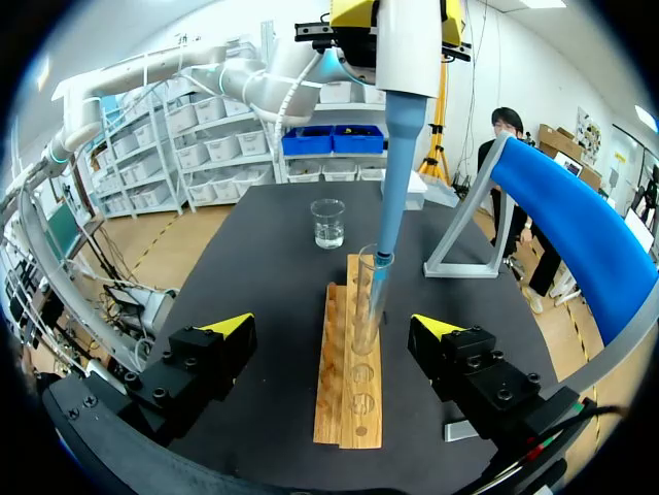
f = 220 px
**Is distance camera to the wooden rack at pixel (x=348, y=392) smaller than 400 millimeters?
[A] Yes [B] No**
A

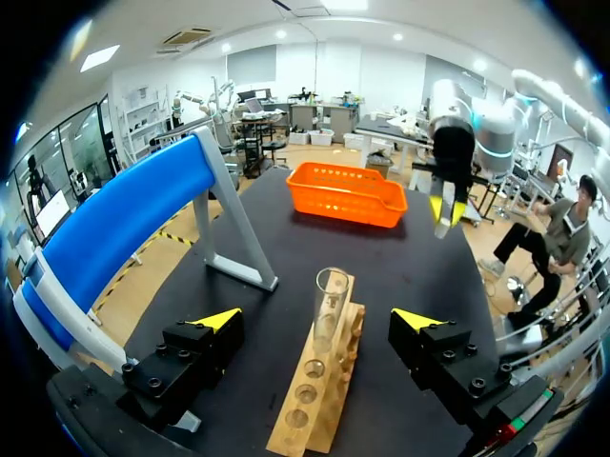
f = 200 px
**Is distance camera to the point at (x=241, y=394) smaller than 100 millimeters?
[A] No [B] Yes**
A

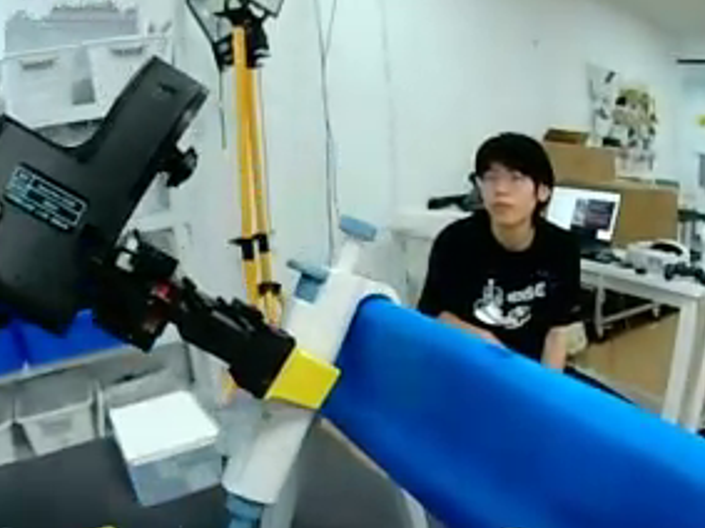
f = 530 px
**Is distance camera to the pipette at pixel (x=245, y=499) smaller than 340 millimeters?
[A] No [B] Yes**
B

